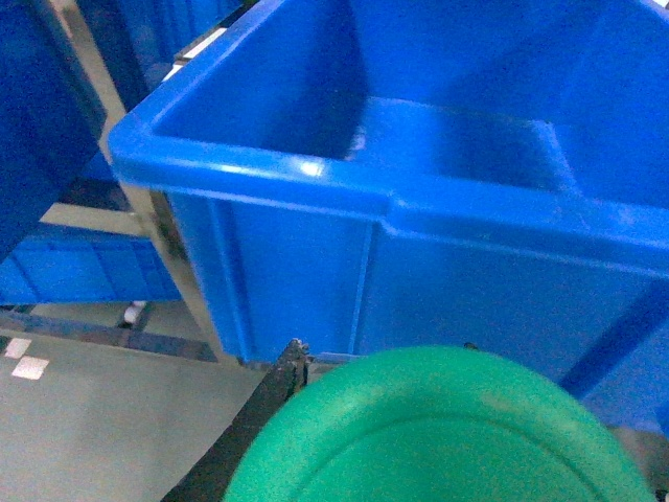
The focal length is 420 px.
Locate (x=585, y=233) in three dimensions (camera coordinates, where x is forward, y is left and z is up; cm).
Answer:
(14.4, -8.4, 0.9)

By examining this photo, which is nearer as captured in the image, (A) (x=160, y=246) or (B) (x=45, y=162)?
(B) (x=45, y=162)

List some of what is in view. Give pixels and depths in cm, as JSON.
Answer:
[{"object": "green-capped push-button", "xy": [439, 435], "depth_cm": 6.6}]

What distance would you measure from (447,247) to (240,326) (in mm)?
136

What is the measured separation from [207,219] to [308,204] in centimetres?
5.3

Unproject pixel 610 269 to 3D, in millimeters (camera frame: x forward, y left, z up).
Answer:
(160, -103, -4)

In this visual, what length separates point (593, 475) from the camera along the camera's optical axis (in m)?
0.06

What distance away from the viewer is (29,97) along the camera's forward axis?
1.118 ft

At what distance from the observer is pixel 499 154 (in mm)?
521

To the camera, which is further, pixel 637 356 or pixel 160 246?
pixel 160 246

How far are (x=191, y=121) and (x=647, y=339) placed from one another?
0.23 meters

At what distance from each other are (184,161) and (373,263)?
8.7 centimetres

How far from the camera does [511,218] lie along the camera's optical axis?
0.477ft

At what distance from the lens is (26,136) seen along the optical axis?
345 mm

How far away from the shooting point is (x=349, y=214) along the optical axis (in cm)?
15.7

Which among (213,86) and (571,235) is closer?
(571,235)

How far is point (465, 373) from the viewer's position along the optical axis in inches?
2.84

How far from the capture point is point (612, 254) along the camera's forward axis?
147 mm
